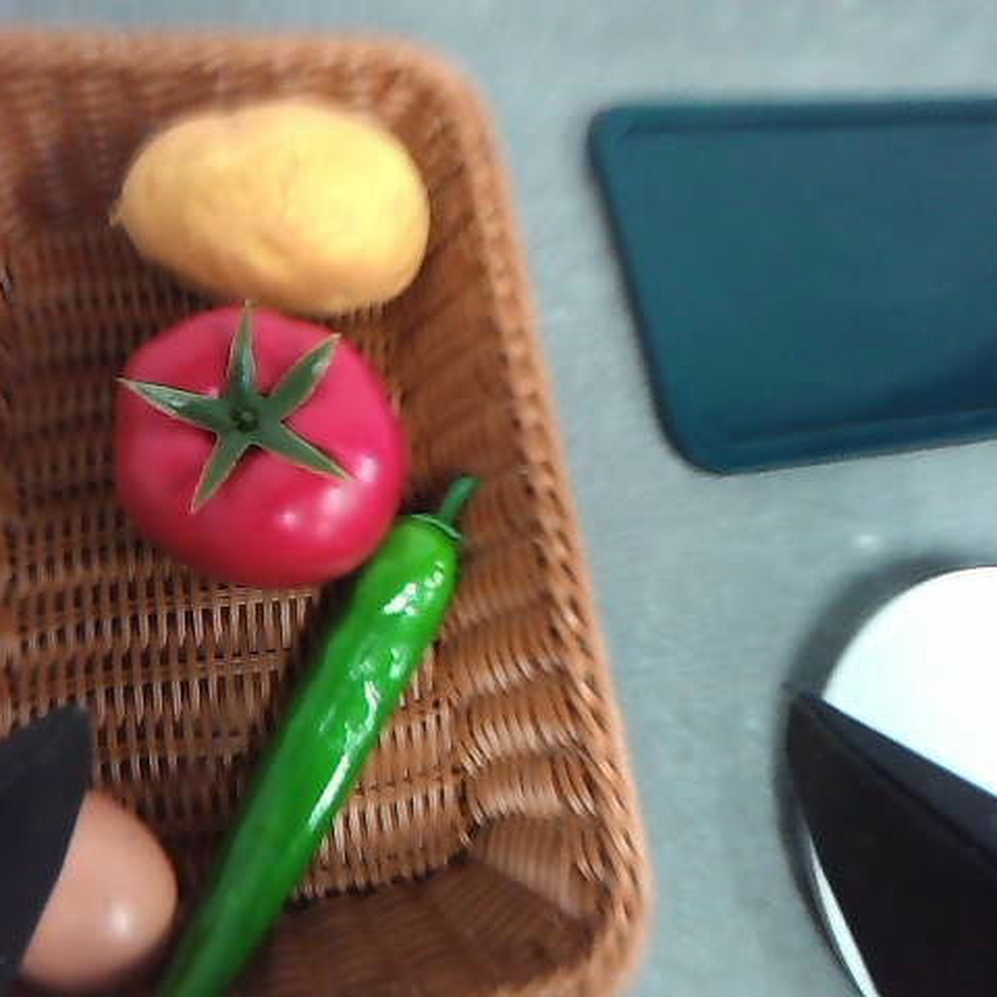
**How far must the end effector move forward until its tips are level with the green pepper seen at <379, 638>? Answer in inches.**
It's 5.5 in.

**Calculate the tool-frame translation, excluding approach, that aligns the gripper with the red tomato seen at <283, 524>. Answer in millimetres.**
To center the red tomato seen at <283, 524> on the tool axis, the gripper moves 43 mm to the left and 22 mm down.

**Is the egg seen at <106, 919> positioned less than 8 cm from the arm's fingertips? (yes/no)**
No

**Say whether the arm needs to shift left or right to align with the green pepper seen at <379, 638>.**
The green pepper seen at <379, 638>? left.

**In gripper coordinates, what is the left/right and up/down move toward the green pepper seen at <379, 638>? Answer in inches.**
Move the gripper 0.8 in to the left and 2.5 in down.

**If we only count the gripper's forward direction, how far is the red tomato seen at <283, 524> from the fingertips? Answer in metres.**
About 0.124 m along the axis.

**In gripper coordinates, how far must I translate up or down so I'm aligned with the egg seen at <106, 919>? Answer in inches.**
In the gripper's frame, the vertical correction needed to align with the egg seen at <106, 919> is 4.3 in down.

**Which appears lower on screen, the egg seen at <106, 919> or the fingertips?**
In the image, the egg seen at <106, 919> appears lower than the fingertips.

